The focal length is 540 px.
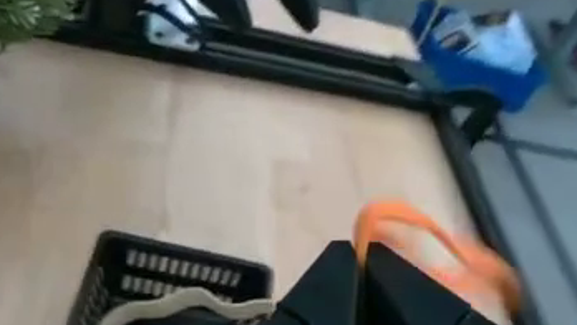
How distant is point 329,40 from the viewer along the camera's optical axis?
0.662 meters

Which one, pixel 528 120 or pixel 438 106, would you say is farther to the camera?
pixel 528 120

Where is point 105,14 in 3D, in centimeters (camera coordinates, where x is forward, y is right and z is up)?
(51.4, -17.3, 14.0)

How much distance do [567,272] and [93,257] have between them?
1878 mm

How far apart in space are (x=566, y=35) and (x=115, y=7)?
9.328 feet

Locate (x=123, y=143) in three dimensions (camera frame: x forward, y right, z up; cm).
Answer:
(46.2, -14.0, 1.6)

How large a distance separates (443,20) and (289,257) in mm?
2254

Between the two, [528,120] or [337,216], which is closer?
[337,216]

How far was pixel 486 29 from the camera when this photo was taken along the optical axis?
2.355m

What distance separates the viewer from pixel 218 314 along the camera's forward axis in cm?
37.0

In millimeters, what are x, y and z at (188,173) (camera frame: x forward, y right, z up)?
(461, -85, -9)

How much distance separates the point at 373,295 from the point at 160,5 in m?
0.522

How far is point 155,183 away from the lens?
1.452 ft

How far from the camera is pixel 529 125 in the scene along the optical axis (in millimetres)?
2438

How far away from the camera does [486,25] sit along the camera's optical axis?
2386 millimetres

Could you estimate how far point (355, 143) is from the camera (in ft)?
1.834

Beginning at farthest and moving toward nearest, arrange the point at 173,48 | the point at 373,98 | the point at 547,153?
the point at 547,153 > the point at 373,98 > the point at 173,48

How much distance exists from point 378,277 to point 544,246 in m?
2.024

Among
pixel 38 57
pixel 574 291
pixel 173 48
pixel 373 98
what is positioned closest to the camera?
pixel 38 57

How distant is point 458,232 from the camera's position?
0.513m

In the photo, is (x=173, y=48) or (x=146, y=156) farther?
(x=173, y=48)

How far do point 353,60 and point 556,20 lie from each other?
124.97 inches

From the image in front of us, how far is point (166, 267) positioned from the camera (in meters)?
0.350
